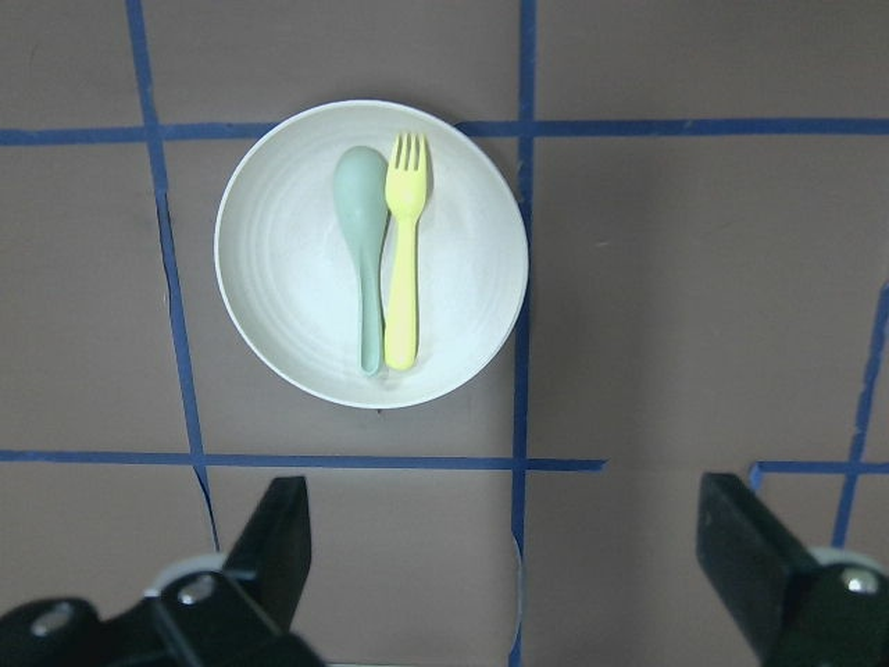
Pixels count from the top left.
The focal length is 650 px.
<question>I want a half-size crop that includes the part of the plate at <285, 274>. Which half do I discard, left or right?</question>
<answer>right</answer>
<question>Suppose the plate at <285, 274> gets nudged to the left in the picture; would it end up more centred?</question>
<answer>no</answer>
